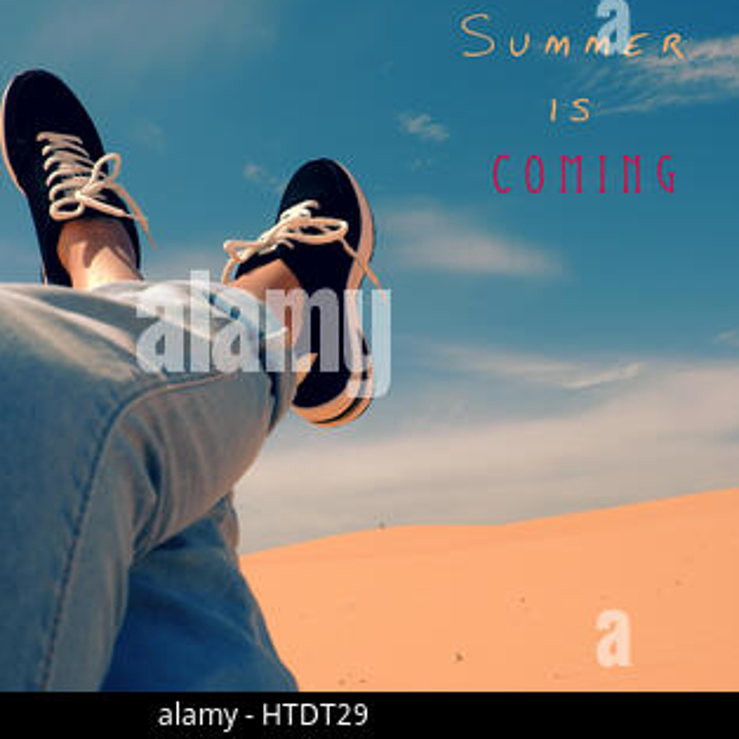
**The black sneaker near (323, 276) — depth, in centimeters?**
70.7 cm or so.

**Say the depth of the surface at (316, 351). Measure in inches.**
Approximately 27.4 in.

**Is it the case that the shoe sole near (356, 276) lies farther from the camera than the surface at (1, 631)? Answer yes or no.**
yes

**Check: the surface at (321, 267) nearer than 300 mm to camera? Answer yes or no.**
no

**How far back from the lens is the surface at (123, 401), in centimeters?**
Depth: 27.2 cm.

